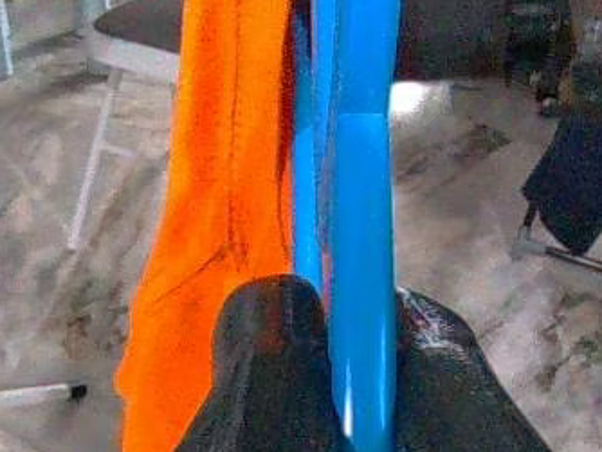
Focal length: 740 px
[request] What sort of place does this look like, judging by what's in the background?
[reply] It looks like an indoor room with a chair or stool with pale legs standing in the background.
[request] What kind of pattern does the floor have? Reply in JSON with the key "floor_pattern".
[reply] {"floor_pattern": "marbled, with blotchy grey and brown patches"}
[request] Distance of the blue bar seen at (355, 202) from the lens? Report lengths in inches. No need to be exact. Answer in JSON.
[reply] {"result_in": 3}
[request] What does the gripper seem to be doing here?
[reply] It seems to be holding or closing in on a smooth blue object next to a piece of orange fabric.
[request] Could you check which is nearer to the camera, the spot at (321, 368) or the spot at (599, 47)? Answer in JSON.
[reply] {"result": "spot at (321, 368)"}
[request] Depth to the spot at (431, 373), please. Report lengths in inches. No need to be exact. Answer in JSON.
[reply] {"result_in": 3}
